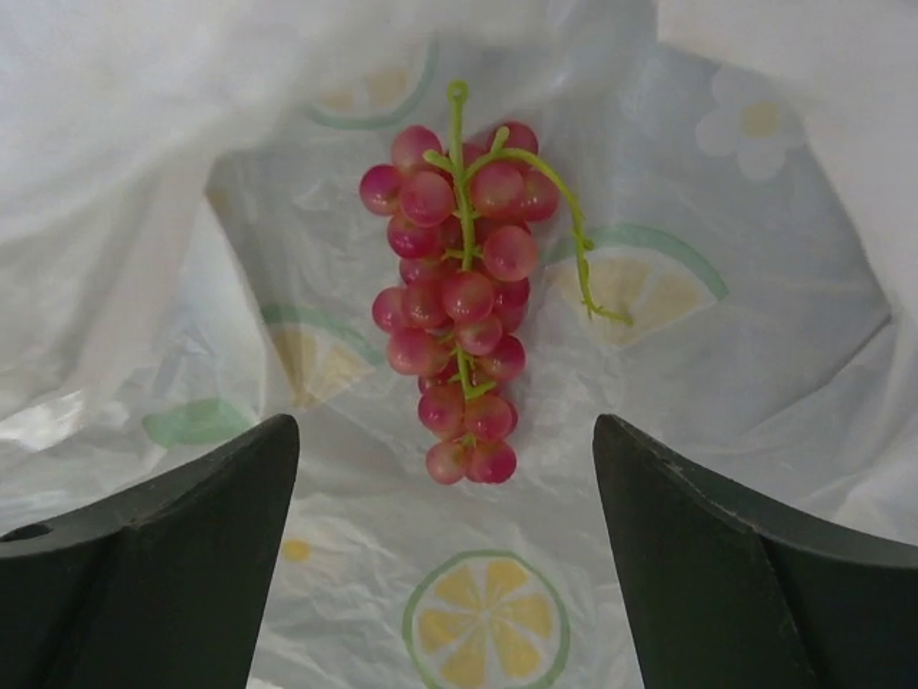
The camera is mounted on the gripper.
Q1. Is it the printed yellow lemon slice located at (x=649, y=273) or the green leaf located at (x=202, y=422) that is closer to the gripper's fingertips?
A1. The printed yellow lemon slice.

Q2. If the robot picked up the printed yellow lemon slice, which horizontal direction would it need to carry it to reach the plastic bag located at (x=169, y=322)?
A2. Left.

